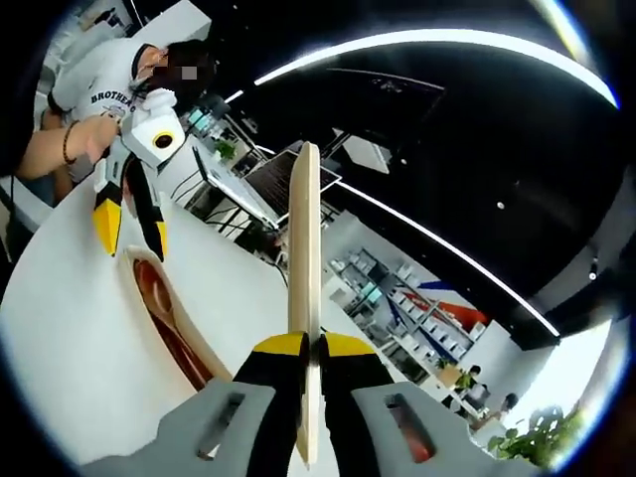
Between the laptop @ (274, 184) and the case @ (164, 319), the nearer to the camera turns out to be the case.
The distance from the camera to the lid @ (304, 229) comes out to 11.7 cm.
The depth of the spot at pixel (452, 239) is 361.0 cm.
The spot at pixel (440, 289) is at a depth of 461.3 cm.
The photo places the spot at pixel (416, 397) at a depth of 4.7 cm.
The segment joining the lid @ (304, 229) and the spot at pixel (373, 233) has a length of 611.6 cm.
